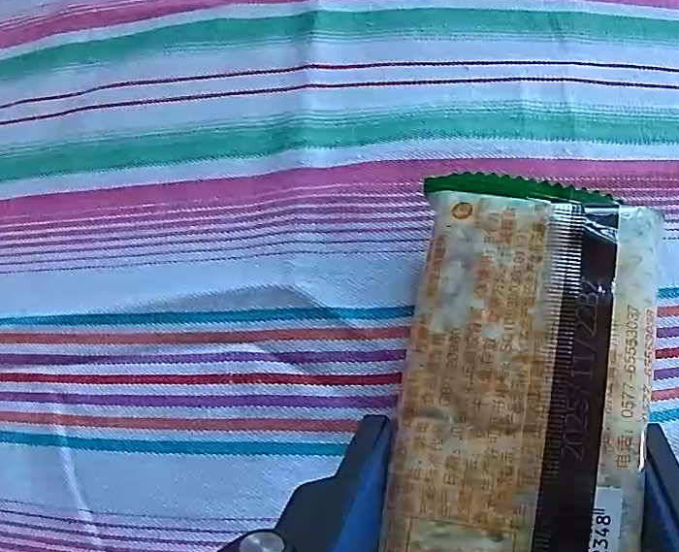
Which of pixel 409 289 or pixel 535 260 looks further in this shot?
pixel 409 289

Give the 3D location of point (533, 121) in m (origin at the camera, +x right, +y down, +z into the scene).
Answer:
(0.052, -0.043, 0.154)

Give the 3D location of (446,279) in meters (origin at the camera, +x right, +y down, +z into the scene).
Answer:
(0.021, 0.001, 0.117)

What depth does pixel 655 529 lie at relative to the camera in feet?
0.267

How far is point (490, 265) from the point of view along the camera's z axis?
115mm

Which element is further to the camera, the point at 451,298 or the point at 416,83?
the point at 416,83

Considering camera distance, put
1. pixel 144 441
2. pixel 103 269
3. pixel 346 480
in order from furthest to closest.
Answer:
pixel 103 269
pixel 144 441
pixel 346 480

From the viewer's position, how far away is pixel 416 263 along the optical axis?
0.458 ft

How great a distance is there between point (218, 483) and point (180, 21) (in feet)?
0.478

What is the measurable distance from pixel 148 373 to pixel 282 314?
3.5 cm

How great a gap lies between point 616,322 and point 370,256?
0.198 ft

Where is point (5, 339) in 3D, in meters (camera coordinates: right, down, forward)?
(-0.093, 0.016, 0.144)

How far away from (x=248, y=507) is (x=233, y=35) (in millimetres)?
139

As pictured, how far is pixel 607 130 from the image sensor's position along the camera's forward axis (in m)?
0.151

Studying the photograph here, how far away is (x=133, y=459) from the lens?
12.7 centimetres

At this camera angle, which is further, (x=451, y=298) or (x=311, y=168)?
(x=311, y=168)

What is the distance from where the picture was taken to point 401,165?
0.152 m

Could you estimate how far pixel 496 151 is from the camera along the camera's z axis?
15.1 cm

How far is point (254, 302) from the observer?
141mm

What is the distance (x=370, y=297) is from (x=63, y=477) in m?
0.087

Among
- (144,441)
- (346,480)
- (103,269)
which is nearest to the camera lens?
(346,480)

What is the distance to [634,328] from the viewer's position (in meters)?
0.102
